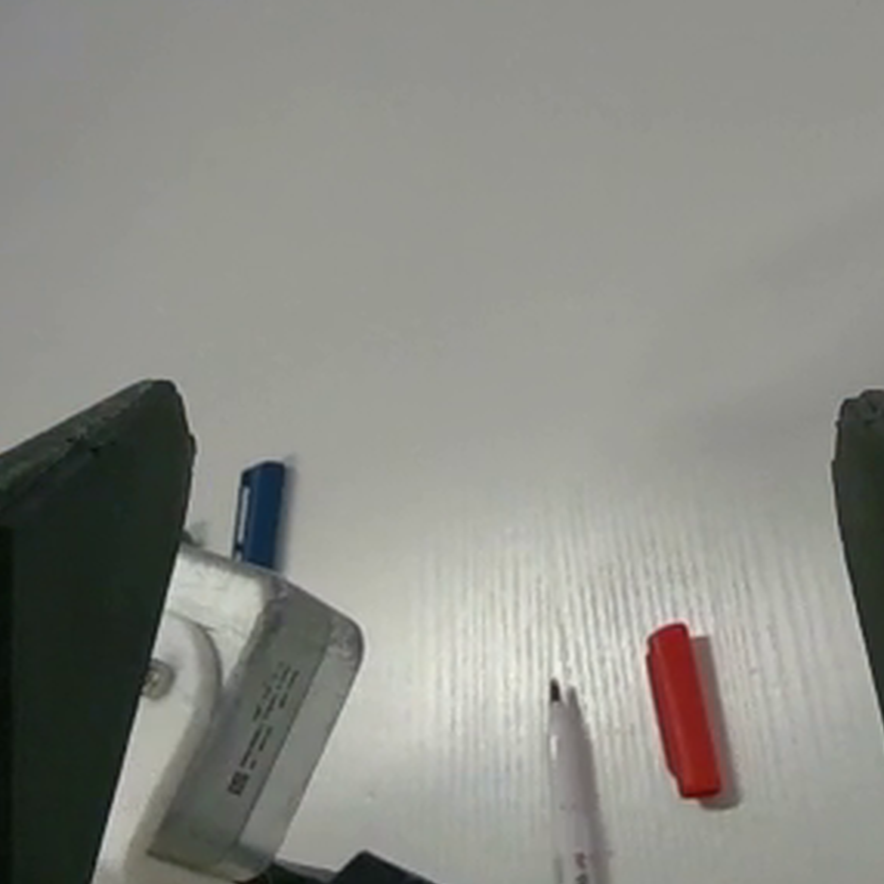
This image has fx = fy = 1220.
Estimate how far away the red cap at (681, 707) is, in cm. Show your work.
Physical size ≈ 4.2 cm
Opposite edges: (665, 626), (700, 798)
Size in the image = √((700 - 665)² + (798 - 626)²) = 176 px
Distance from the camera = focal length · physical size / size in the image = 1220 · 4.2 / 176 = 29.1 cm
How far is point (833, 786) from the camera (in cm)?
28.6
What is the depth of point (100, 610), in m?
0.122
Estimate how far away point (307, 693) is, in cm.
19.1
